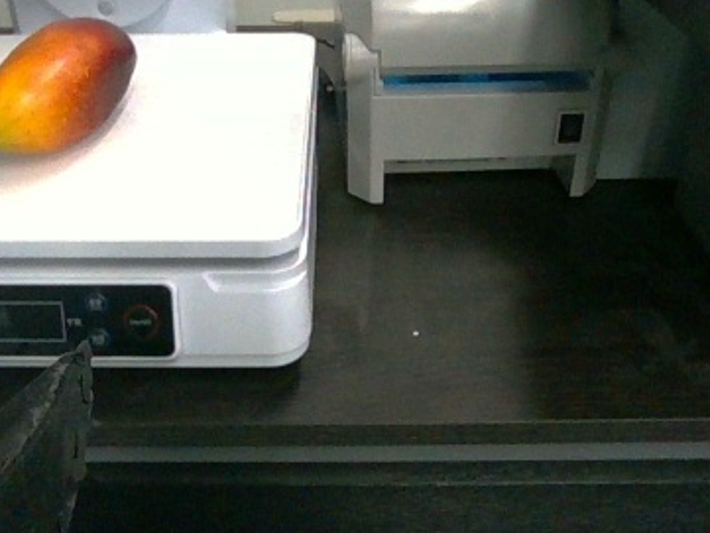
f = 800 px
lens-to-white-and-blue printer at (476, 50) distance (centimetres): 49.8
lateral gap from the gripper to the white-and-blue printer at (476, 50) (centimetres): right by 7.4
